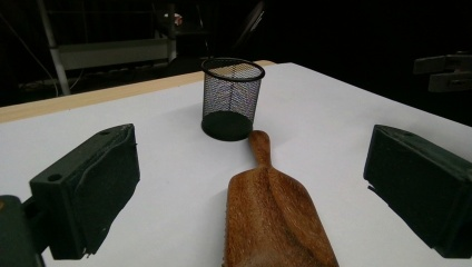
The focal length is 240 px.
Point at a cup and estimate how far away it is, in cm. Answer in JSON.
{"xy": [233, 97], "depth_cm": 32.2}
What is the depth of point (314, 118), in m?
0.46
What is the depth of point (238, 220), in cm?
19.4
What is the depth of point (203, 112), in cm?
36.6
